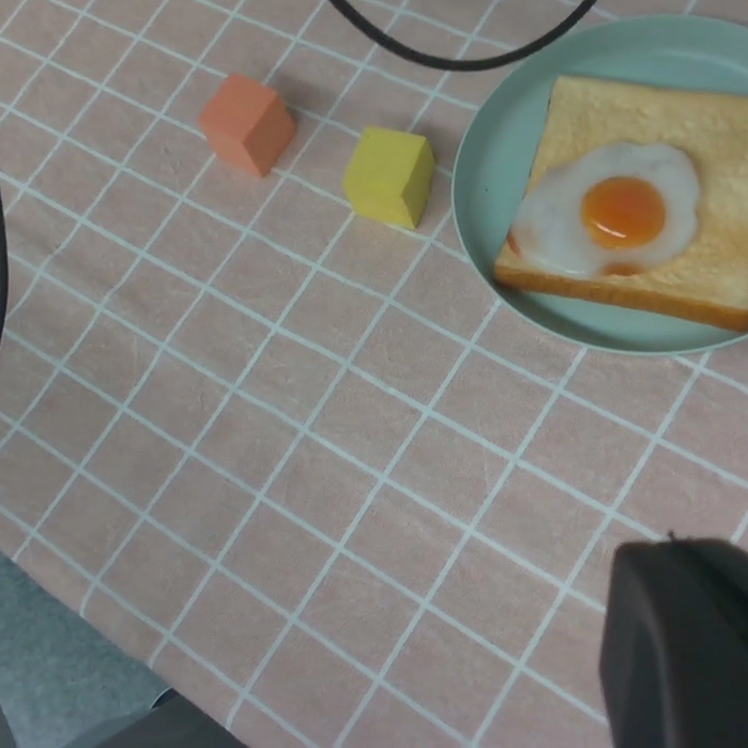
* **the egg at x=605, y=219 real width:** 0.081 m
